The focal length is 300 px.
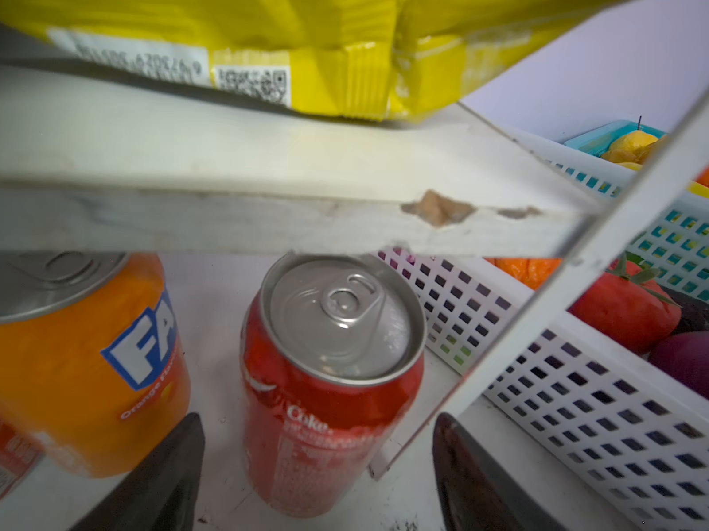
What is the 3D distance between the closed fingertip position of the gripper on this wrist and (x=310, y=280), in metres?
0.046

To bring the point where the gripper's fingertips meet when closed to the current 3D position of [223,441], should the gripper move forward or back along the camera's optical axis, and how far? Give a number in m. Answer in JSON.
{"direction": "forward", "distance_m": 0.067}

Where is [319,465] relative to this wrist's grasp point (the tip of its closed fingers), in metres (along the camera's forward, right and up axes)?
(0.004, 0.000, -0.012)

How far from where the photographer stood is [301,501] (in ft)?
0.410

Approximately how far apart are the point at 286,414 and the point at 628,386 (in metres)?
0.141

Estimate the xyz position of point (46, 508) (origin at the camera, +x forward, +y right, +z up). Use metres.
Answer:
(0.122, -0.141, -0.104)

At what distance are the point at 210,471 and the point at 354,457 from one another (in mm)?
101

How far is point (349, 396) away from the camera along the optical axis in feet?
0.267

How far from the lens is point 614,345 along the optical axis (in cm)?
12.8

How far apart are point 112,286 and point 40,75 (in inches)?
2.08

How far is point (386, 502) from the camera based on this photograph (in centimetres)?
16.2

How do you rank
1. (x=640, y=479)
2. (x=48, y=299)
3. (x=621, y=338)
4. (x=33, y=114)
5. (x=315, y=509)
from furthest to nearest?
1. (x=621, y=338)
2. (x=640, y=479)
3. (x=315, y=509)
4. (x=48, y=299)
5. (x=33, y=114)

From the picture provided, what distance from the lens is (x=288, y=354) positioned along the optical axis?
8.0cm

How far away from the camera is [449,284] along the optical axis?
17.4cm

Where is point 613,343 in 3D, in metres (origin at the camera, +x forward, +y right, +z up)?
(0.128, 0.099, -0.028)

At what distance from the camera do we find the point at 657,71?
495mm

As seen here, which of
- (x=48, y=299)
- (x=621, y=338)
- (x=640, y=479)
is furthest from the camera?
(x=621, y=338)

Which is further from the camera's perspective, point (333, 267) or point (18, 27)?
point (333, 267)

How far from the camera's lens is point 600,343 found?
128 mm

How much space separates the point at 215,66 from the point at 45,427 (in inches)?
4.89

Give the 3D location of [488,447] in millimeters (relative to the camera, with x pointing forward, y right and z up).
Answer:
(196, 81, -105)

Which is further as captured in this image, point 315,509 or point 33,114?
point 315,509

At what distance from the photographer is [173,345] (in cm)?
12.3

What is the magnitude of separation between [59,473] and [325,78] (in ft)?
0.663

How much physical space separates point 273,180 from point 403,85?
0.125 feet

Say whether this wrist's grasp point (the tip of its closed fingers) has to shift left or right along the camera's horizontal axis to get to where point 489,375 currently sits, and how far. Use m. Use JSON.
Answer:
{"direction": "right", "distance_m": 0.052}

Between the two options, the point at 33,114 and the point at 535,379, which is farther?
the point at 535,379
